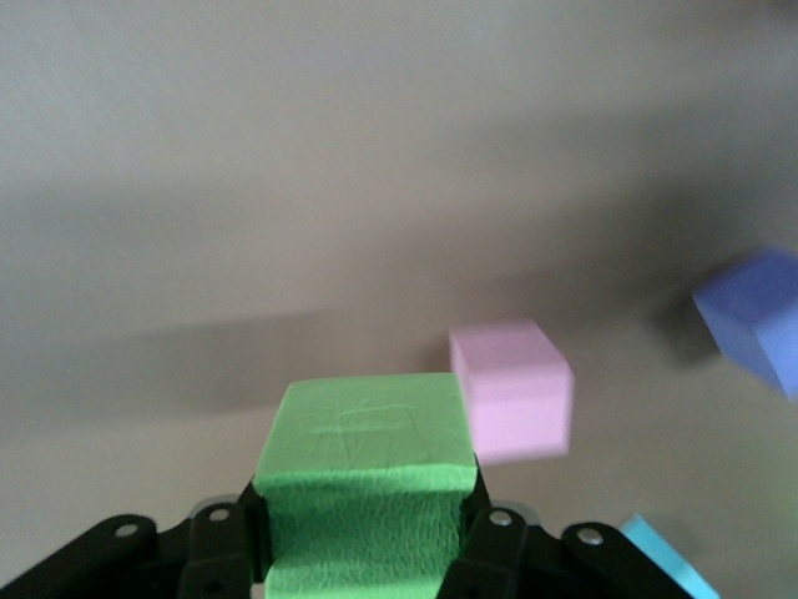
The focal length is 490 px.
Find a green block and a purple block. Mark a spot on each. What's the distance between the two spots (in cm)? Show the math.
Green block: pixel (367, 473), depth: about 12.6 cm
Purple block: pixel (516, 379), depth: about 27.3 cm
Gap in the image plane: about 7.4 cm
Depth gap = 27.3 - 12.6 = 14.7 cm
Distance = sqrt(gap in the image plane^2 + depth gap^2) = sqrt(7.4^2 + 14.7^2) = 16.5 cm
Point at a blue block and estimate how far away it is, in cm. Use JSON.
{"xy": [746, 305], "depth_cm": 30.2}
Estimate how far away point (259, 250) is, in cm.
29.6
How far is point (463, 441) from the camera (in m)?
0.139
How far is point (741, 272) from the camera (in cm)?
32.7
